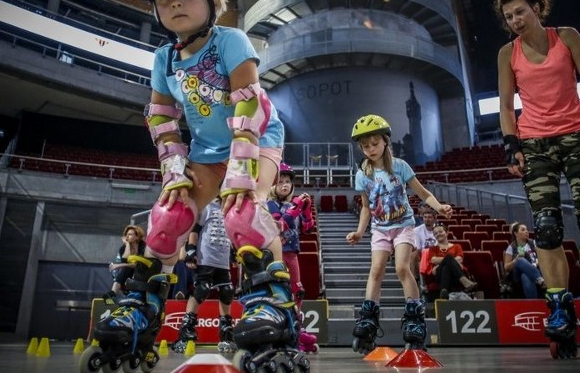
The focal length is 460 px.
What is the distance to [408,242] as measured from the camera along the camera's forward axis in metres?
3.88

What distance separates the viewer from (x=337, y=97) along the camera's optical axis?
1846 cm

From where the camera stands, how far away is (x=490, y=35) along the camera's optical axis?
1128 inches

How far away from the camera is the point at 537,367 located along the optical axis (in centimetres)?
234

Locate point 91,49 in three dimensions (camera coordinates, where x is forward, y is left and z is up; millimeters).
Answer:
(20433, 8648, 6020)

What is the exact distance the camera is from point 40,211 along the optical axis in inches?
565

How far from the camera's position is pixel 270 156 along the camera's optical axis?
2411mm

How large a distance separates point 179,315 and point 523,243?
5324 mm

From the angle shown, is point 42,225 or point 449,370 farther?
point 42,225

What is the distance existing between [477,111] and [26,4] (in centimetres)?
2403

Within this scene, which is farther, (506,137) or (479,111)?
(479,111)

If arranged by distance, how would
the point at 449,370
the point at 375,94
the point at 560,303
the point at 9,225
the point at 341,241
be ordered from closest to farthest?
1. the point at 449,370
2. the point at 560,303
3. the point at 341,241
4. the point at 9,225
5. the point at 375,94

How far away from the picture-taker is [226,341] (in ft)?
16.3

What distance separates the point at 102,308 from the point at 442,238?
17.4 ft

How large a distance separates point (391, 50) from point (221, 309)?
14.7 meters

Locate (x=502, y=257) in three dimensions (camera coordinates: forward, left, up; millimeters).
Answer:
(8636, -4055, -1350)

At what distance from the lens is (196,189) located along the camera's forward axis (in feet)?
8.04

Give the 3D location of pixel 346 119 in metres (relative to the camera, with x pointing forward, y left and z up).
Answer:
(18.20, -2.28, 2.69)

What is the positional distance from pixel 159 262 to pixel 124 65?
69.0ft

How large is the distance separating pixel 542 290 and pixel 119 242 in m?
12.4

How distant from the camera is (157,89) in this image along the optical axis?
2.58m

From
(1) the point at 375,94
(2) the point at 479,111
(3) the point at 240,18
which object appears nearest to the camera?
(1) the point at 375,94

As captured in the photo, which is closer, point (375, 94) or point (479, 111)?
point (375, 94)
